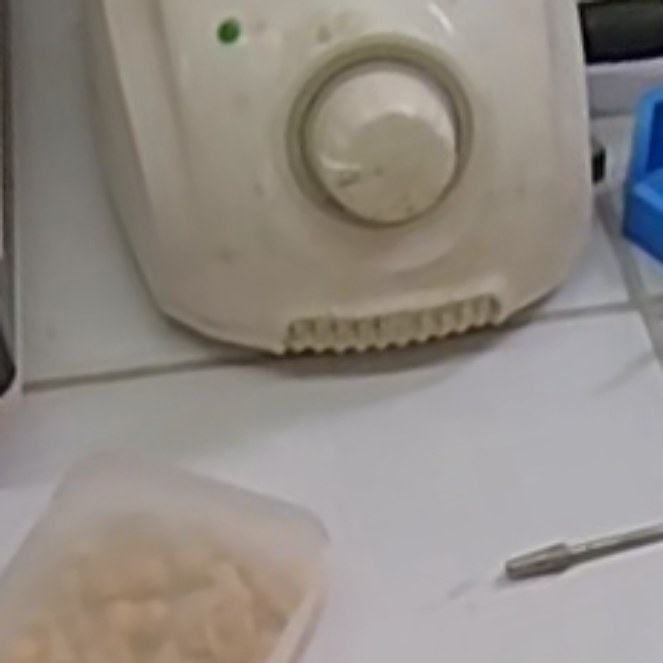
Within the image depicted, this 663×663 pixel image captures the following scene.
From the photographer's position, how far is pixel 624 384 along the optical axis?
35.3cm

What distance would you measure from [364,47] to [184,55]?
0.04 metres

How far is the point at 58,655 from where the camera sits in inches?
11.95

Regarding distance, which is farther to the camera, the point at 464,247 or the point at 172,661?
the point at 464,247

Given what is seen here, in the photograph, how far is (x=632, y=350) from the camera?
35.8 centimetres

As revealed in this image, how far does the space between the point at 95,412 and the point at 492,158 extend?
0.10 metres

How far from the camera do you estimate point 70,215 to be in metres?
0.39

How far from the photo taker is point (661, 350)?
1.172ft

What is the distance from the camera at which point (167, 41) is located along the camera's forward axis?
33.0cm

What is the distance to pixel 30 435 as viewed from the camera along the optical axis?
0.34 m

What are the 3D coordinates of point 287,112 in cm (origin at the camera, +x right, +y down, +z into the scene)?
(-0.9, -4.4, 32.2)

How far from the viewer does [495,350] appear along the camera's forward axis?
35.9 centimetres

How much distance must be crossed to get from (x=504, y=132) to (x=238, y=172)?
56 millimetres

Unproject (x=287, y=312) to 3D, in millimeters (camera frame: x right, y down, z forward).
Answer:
(-9, -4, 338)

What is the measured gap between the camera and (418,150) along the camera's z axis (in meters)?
0.31

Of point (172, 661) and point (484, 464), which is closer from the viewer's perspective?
point (172, 661)

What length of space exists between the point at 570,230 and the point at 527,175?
0.74 inches

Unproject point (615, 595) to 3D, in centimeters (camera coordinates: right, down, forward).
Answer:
(5.7, 5.3, 31.7)

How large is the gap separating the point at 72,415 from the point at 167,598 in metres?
0.05

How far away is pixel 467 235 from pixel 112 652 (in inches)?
4.36
